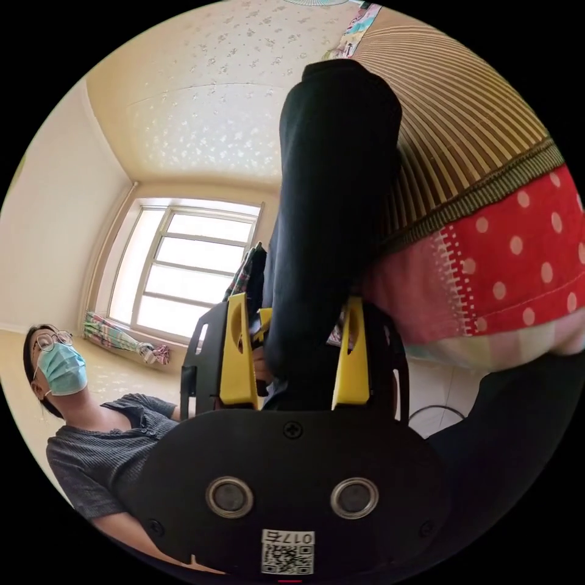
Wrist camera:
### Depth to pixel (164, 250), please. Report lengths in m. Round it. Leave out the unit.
2.0

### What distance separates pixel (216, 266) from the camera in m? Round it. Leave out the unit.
2.1

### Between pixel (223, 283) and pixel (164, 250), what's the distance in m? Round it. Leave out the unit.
1.1

